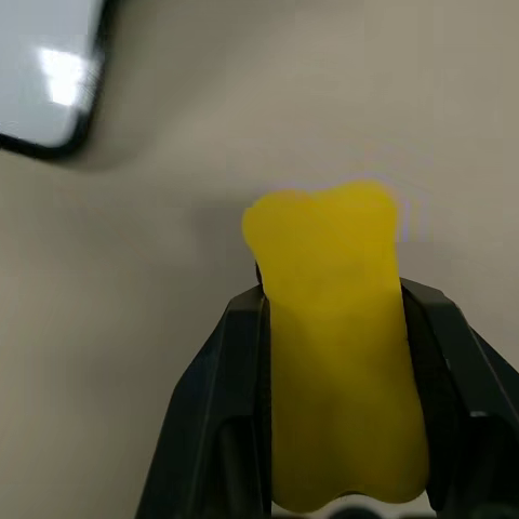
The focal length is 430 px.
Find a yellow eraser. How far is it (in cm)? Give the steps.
Position in the image: (336, 356)
Edge pixels: (318, 192), (353, 492)
Apparent span = sqrt((353 - 318)^2 + (492 - 192)^2) = 302 px
Physical span: about 5.8 cm
Depth = focal length * physical span / apparent span = 430 * 5.8 / 302 = 8.3 cm
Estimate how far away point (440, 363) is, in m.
0.07
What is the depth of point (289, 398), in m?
0.08
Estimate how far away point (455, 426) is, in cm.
6.3
